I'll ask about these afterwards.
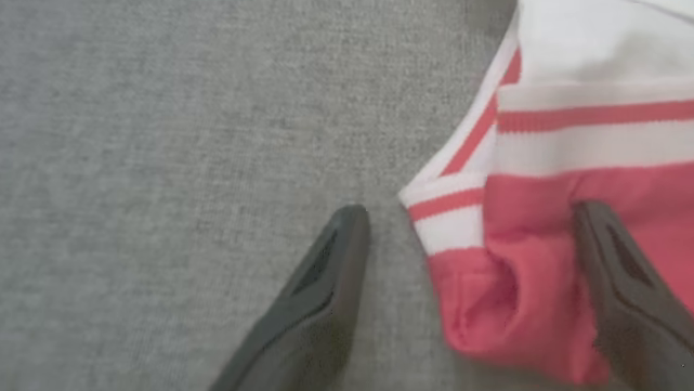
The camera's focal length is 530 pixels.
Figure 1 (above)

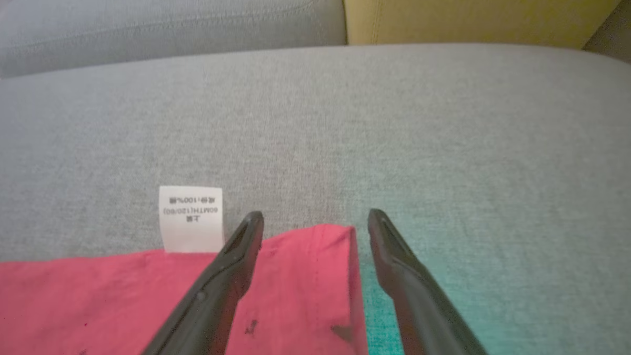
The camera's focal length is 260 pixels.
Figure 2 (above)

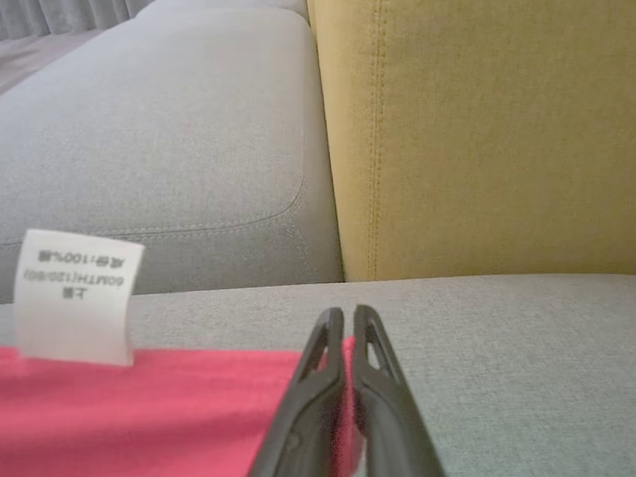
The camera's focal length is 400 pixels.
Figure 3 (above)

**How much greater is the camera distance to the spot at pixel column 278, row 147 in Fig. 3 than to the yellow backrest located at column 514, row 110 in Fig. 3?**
224 millimetres

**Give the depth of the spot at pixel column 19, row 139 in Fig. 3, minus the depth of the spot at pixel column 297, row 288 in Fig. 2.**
388 millimetres

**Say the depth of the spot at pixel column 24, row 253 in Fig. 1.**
105 millimetres

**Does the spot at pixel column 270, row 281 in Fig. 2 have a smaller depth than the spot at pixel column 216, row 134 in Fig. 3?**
yep

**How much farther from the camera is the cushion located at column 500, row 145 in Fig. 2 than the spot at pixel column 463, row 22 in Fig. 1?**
26 millimetres

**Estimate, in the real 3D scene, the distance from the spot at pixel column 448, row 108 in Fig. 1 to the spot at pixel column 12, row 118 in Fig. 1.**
87 millimetres

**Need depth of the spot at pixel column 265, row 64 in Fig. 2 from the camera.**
221 millimetres

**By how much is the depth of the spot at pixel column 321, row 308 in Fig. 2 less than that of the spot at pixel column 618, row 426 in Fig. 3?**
59 millimetres

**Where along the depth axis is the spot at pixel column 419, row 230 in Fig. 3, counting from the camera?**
330 millimetres

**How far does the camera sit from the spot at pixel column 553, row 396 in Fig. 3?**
175 millimetres

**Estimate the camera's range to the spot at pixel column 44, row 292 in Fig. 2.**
108 millimetres

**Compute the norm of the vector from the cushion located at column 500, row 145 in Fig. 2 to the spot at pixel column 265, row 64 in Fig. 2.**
181 millimetres

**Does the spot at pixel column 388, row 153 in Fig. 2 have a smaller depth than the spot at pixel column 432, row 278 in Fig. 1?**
nope

